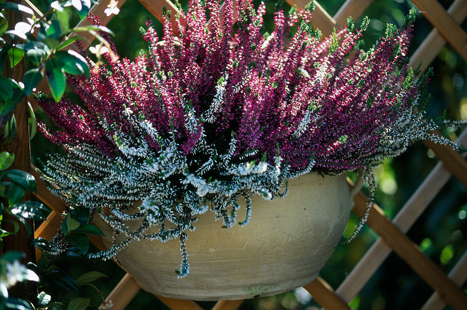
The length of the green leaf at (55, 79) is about 5.1 cm.
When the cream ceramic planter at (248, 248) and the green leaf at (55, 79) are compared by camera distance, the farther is the cream ceramic planter.
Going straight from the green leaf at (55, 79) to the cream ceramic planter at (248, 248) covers 35.6 cm.
